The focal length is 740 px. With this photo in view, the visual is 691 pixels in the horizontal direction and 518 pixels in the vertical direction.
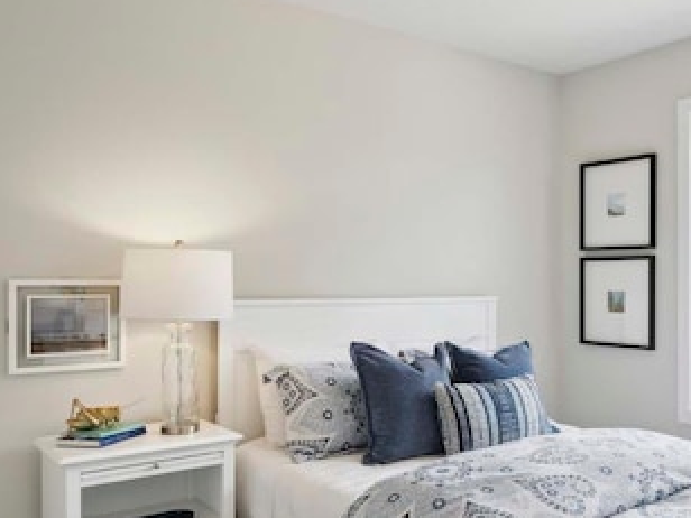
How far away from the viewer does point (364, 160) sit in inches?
145

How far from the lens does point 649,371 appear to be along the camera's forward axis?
3772mm

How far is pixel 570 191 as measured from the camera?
14.1 feet

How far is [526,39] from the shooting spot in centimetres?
379

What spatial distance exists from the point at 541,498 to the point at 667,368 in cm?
207

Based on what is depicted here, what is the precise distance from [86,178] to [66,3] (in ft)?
2.15

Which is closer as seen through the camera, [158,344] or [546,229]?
[158,344]

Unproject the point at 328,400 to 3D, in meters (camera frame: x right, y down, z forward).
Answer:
(-0.06, 0.56, 2.94)

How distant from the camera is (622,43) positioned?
3771mm

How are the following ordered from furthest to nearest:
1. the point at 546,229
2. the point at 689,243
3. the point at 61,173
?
1. the point at 546,229
2. the point at 689,243
3. the point at 61,173

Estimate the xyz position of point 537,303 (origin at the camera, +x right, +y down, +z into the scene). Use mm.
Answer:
(1143, 267, 4298)

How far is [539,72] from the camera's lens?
4.32 metres

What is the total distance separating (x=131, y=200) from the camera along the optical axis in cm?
312

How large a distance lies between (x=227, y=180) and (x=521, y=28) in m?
1.61

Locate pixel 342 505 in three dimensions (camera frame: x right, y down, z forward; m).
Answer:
(0.00, 0.79, 2.39)

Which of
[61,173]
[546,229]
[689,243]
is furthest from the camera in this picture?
[546,229]

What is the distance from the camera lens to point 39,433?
2.92 m

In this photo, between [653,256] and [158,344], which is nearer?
[158,344]

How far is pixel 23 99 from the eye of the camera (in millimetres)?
2939

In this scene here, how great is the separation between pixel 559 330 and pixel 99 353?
2.60 m

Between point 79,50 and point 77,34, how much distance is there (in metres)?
0.06

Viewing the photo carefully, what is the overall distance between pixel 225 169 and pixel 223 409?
3.34 ft

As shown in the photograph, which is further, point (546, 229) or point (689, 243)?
point (546, 229)
